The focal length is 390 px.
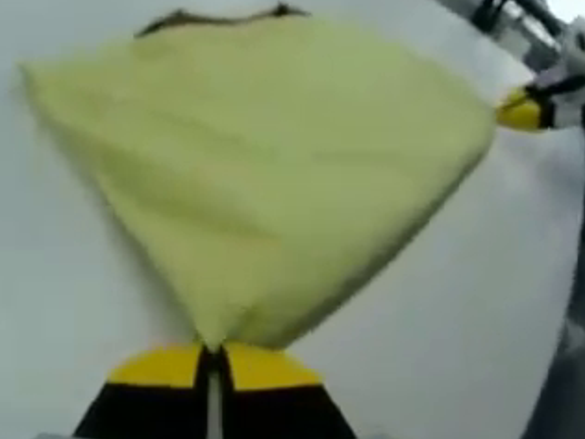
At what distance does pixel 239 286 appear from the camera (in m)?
0.14

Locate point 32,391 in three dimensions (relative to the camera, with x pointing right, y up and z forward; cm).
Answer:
(-8.0, -5.9, 9.8)

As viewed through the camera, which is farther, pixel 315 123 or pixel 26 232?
pixel 315 123

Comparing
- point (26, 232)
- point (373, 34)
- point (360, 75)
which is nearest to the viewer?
point (26, 232)

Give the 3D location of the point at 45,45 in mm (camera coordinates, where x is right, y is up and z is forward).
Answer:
(-162, 116, 206)

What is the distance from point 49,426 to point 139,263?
71 millimetres

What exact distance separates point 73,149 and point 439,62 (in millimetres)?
447

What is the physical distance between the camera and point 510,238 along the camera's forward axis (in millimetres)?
256

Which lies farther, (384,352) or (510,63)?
(510,63)

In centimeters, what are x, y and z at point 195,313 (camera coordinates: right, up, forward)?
(-3.2, -3.2, 12.8)

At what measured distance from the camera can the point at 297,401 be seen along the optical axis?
0.09m

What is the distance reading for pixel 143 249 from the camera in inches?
5.84

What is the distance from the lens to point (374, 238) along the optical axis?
19.0 cm

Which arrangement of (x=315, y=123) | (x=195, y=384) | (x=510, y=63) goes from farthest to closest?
(x=510, y=63) > (x=315, y=123) > (x=195, y=384)

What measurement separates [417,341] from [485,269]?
84mm

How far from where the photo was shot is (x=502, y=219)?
0.877 ft

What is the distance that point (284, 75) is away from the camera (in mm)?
259

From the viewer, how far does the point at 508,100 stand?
35.4 centimetres

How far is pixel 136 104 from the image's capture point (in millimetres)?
186

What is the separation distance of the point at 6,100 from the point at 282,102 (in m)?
0.16

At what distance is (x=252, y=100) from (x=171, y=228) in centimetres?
10.9

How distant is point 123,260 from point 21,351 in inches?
2.10
